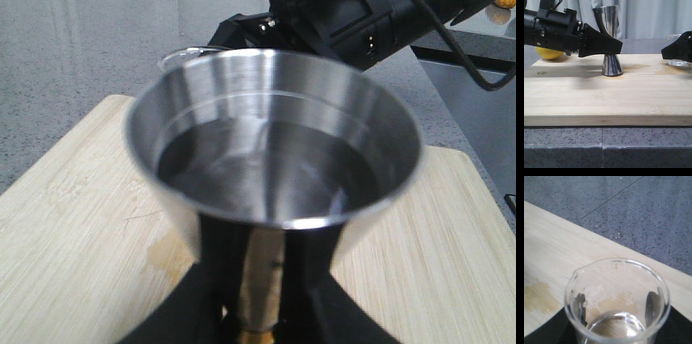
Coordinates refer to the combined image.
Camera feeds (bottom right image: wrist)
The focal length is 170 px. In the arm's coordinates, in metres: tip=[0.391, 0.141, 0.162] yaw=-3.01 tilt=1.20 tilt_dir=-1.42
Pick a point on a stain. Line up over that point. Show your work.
Stain: pixel (526, 296)
Going straight down, the gripper lands at: (620, 318)
Error right in the picture ≈ -0.080 m
Error up in the picture ≈ 0.028 m
Picture right, in the arm's axes = (cos(yaw), sin(yaw)) = (cos(-3.01), sin(-3.01)) = (-0.991, -0.131)
Picture up, in the arm's axes = (-sin(yaw), cos(yaw)) = (0.131, -0.991)
Move = error right × picture right + error up × picture up = -0.080 × (-0.991, -0.131) + 0.028 × (0.131, -0.991) = (0.083, -0.017) m
New position = tip + move = (0.391, 0.141) + (0.083, -0.017) = (0.474, 0.124) m
Length of the move = √(0.083² + (-0.017)²) = 0.085 m
Already lined up (within 0.02 m)? 0.085 ≥ 0.02, so no
